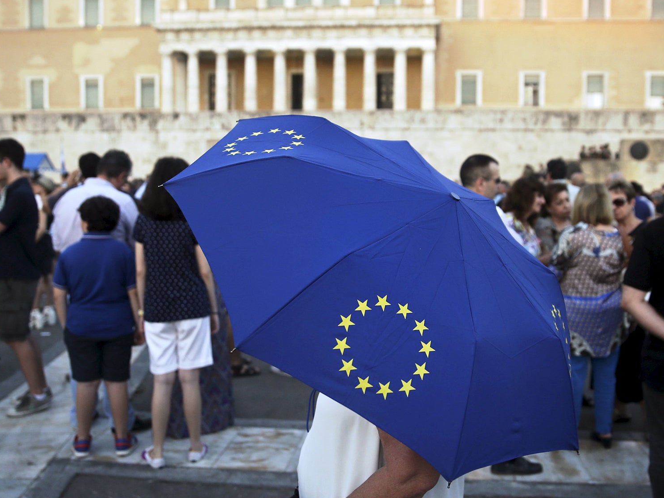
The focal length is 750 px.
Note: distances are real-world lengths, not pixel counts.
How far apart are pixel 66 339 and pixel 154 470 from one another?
3.19ft

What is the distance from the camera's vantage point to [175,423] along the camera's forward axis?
5138 mm

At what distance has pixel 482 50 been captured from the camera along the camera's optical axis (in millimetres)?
37764

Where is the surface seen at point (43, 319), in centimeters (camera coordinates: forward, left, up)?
(893, 333, -82)

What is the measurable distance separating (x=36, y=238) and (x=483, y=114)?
24752mm

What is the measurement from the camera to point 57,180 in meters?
26.5

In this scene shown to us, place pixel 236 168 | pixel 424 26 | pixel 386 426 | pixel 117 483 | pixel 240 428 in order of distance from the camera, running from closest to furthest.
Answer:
1. pixel 386 426
2. pixel 236 168
3. pixel 117 483
4. pixel 240 428
5. pixel 424 26

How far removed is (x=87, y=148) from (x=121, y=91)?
9.61 m

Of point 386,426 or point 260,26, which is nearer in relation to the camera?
point 386,426

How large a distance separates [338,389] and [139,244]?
10.8 ft

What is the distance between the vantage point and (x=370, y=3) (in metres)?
38.2

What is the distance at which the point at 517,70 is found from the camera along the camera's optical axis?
37673 mm

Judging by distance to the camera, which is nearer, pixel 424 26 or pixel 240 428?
pixel 240 428

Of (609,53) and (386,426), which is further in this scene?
(609,53)

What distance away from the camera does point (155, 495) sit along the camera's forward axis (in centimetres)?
426

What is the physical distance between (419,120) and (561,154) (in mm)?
5628

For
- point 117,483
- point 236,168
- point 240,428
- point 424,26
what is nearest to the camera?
point 236,168

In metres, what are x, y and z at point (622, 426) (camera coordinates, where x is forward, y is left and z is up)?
(5.47, -2.17, -1.32)

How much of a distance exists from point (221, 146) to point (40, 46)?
4373 cm

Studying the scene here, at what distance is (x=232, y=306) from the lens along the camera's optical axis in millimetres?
1717

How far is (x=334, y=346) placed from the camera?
1591 mm

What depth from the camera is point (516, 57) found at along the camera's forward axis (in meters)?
37.6

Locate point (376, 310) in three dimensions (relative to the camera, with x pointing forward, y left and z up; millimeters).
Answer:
(1592, -96, -131)
